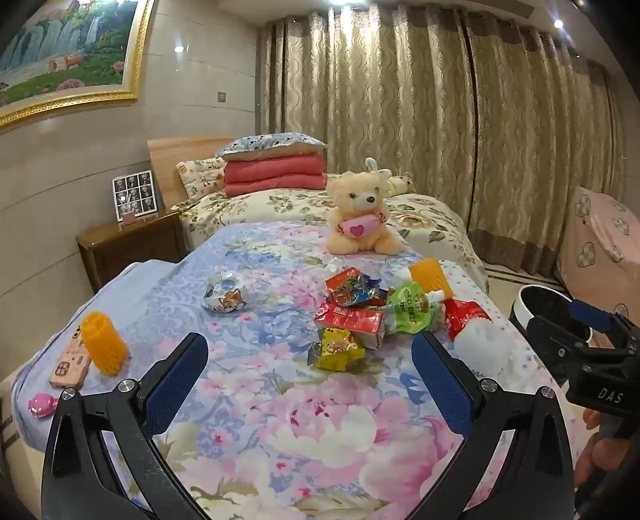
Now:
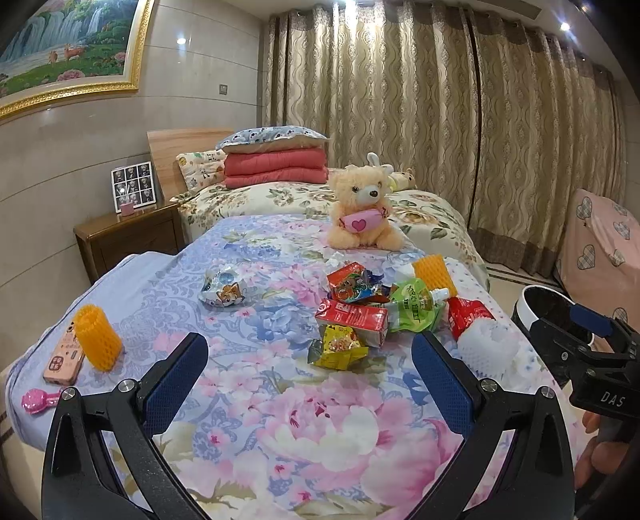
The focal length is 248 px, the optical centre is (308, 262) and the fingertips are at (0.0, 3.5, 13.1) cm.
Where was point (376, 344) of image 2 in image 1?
[373, 345]
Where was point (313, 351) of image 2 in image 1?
[312, 353]
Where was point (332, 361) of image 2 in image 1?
[331, 362]
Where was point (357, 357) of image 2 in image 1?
[354, 358]
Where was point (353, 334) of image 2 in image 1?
[350, 336]
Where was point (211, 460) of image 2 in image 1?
[214, 459]
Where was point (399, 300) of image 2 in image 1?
[395, 303]
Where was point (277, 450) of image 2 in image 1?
[278, 448]
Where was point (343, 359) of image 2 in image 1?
[341, 360]
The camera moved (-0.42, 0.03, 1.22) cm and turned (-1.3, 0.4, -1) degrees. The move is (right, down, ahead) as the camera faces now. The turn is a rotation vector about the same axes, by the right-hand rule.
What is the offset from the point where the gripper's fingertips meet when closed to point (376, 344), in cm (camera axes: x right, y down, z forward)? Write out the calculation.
In image 1: (373, 345)
Lens distortion: small
Without the rotation = (373, 345) rotated by (1.3, -0.4, 1) degrees = (369, 340)
Parallax in x = 369 - 376 = -7 px, too small to triangulate
Estimated depth: about 28.2 cm
Right of the camera: about 8.4 cm
Down from the camera: about 9.9 cm
From the fingertips = (right, down, depth) - fingertips = (8.4, 9.9, 28.2) - (0.0, 3.5, 13.1) = (8.4, 6.4, 15.1) cm
Between the fingers? no
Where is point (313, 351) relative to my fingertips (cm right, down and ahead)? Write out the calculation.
In image 1: (312, 353)
Lens distortion: small
Without the rotation = (312, 353) rotated by (1.3, -0.4, 1) degrees = (309, 347)
Parallax in x = 309 - 313 = -4 px, too small to triangulate
Estimated depth: about 29.2 cm
Right of the camera: about 0.6 cm
Down from the camera: about 10.9 cm
From the fingertips = (right, down, depth) - fingertips = (0.6, 10.9, 29.2) - (0.0, 3.5, 13.1) = (0.6, 7.4, 16.1) cm
Between the fingers? no
